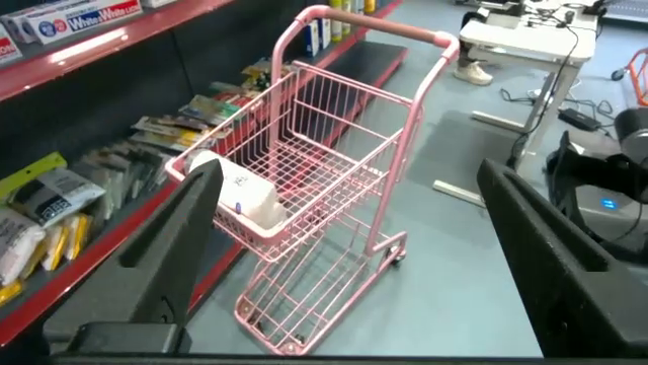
- deeper of point column 215, row 181 and point column 579, row 107: point column 579, row 107
- deeper of point column 108, row 327 and point column 442, row 314: point column 442, row 314
- deeper of point column 419, row 166 and point column 169, row 116: point column 419, row 166
